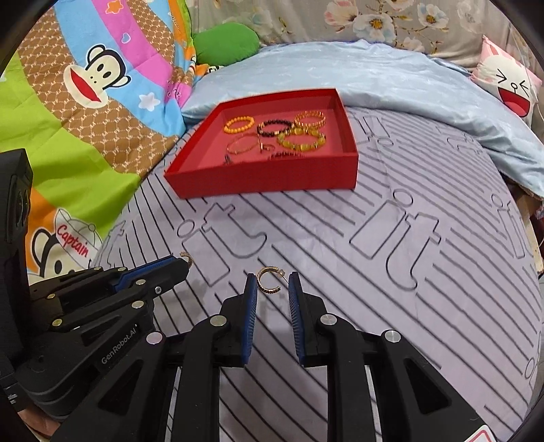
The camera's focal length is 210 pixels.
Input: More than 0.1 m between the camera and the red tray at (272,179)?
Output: Yes
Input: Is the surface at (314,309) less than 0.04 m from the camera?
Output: No
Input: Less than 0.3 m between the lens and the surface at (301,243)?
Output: Yes
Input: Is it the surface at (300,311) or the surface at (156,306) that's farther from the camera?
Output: The surface at (156,306)
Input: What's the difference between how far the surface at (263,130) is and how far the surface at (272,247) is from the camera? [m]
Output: 0.143 m
